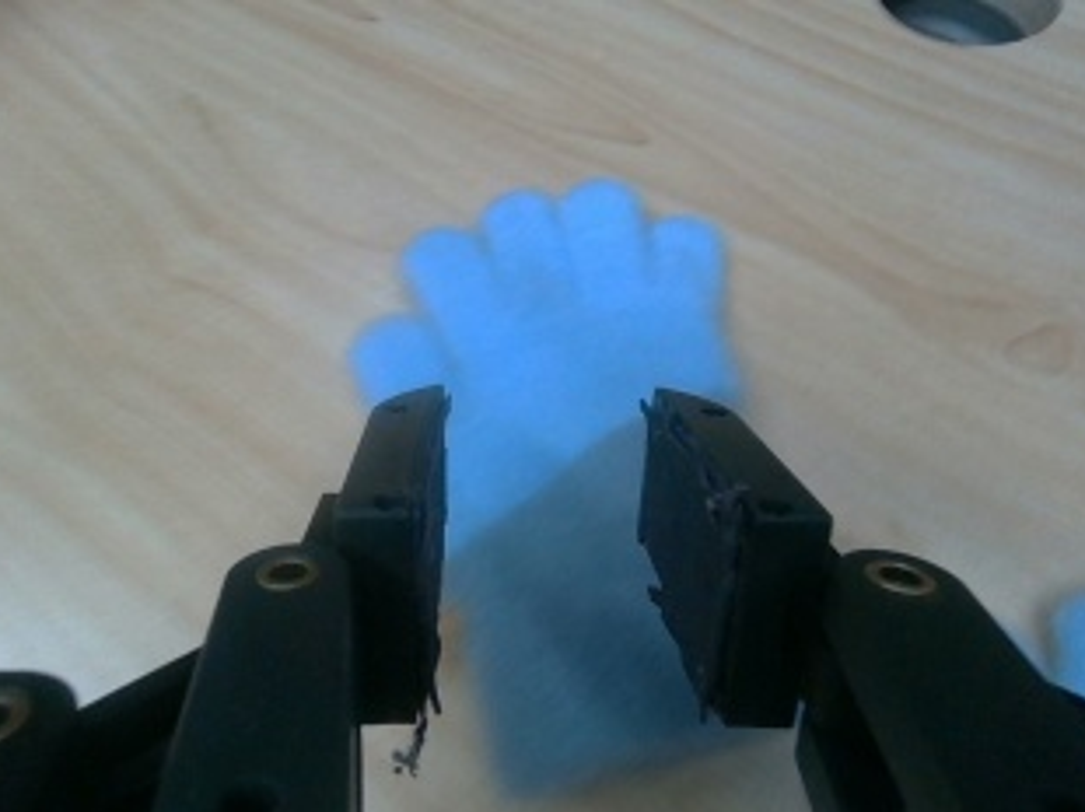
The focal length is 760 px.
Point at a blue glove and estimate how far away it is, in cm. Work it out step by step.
Position in the image: (561, 320)
Edges: (500, 197), (685, 751)
Span in the image = √((685 - 500)² + (751 - 197)²) = 584 px
True span ≈ 13.0 cm
Distance = focal length · true span / span in the image = 760 · 13.0 / 584 = 16.9 cm
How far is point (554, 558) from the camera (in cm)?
13.5
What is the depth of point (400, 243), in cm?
19.5
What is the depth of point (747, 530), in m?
0.07
